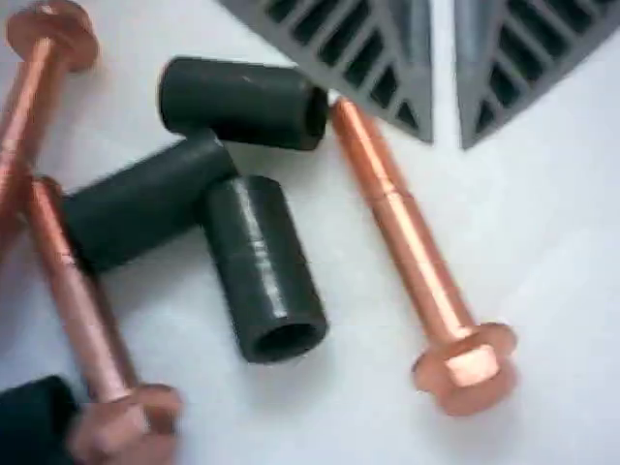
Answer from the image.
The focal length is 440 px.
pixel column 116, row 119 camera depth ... 0.183 m.
